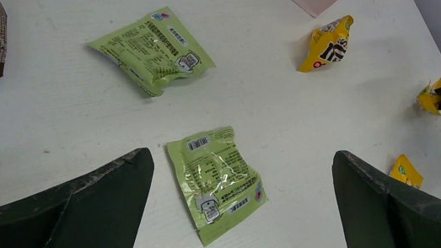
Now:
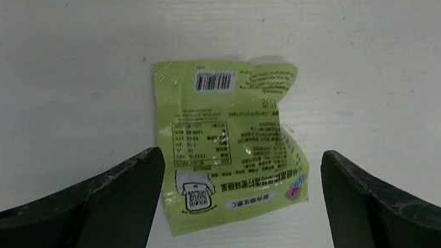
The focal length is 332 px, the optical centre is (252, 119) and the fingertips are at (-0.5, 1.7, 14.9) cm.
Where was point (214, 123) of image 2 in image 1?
[206, 163]
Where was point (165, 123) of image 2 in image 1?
[180, 174]
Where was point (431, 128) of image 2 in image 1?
[308, 142]
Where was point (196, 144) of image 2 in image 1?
[200, 178]
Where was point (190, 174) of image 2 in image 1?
[203, 196]
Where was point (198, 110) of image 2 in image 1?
[195, 159]
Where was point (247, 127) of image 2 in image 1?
[223, 159]
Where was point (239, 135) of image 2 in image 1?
[221, 164]
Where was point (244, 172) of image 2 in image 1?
[230, 185]
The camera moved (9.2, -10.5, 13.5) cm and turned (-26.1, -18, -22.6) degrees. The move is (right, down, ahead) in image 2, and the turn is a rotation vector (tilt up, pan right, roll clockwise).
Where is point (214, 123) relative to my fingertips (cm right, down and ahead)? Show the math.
Match in image 1: (206, 163)
Lens distortion: small
With the camera's turn undone = (206, 163) rotated by (26.1, 18, 22.6) degrees = (328, 9)
Disparity in x = 328 − 214 = 114 px
Pixels from centre = 328 − 252 = 76 px
Depth = (focal length × move right − pixels from centre × move ahead) ÷ disparity = (332 × 9.2 − 76 × 13.5) ÷ 114 = (3054.4 − 1026) ÷ 114 = 2028.4 ÷ 114 = 17.8 cm
Right of the camera = (x − centre x) × depth ÷ focal length = (214 − 252) × 17.8 ÷ 332 = -2.0 cm
Down from the camera = (y − centre y) × depth ÷ focal length = (123 − 119) × 17.8 ÷ 332 = 0.2 cm
Offset = (right, down, depth) − fingertips = (-2.0, 0.2, 17.8) − (-0.5, 1.7, 14.9) = (-1.5, -1.5, 2.9) cm
Between the fingers? no
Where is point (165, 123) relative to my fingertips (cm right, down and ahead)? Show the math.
Match in image 1: (180, 174)
Lens distortion: small
With the camera's turn undone = (180, 174) rotated by (26.1, 18, 22.6) degrees = (299, 11)
Disparity in x = 299 − 165 = 134 px
Pixels from centre = 299 − 252 = 47 px
Depth = (focal length × move right − pixels from centre × move ahead) ÷ disparity = (332 × 9.2 − 47 × 13.5) ÷ 134 = (3054.4 − 634.5) ÷ 134 = 2419.9 ÷ 134 = 18.1 cm
Right of the camera = (x − centre x) × depth ÷ focal length = (165 − 252) × 18.1 ÷ 332 = -4.7 cm
Down from the camera = (y − centre y) × depth ÷ focal length = (123 − 119) × 18.1 ÷ 332 = 0.2 cm
Offset = (right, down, depth) − fingertips = (-4.7, 0.2, 18.1) − (-0.5, 1.7, 14.9) = (-4.2, -1.5, 3.2) cm
Between the fingers? no
